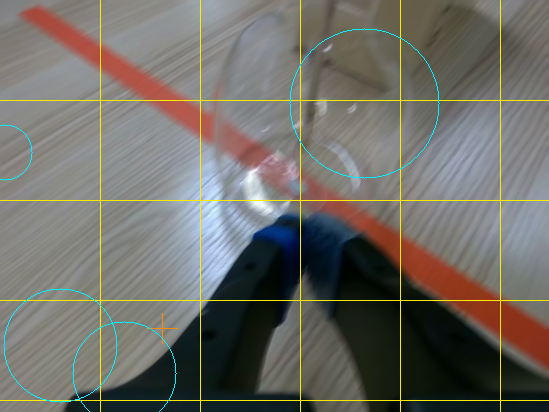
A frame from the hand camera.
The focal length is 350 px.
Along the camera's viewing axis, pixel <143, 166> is 8 inches out.
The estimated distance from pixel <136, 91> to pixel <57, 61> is 3 inches.
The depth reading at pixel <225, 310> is 3 inches.
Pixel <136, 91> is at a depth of 10 inches.
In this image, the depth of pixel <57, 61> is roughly 11 inches.
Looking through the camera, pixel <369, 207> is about 8 inches away.
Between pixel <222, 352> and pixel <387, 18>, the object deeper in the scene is pixel <387, 18>.
